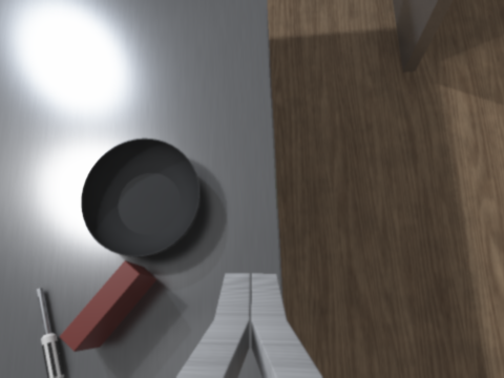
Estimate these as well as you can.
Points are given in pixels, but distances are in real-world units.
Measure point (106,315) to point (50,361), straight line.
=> 10.6 cm.
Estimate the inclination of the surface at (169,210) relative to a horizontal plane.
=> 0°.
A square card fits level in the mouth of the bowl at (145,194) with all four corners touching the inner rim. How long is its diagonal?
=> 14.3 cm.
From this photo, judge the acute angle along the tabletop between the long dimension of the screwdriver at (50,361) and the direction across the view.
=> 71°.
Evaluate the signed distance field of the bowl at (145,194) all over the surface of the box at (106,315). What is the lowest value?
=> 0.7 cm.
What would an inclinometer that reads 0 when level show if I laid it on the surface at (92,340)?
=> 90°.
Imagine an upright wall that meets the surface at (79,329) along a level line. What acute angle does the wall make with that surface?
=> 90°.
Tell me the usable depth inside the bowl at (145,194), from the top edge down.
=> 4.0 cm.
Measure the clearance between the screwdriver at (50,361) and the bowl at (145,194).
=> 9.5 cm.
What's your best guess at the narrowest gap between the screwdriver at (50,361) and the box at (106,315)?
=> 3.2 cm.
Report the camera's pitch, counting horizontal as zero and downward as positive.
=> 74°.
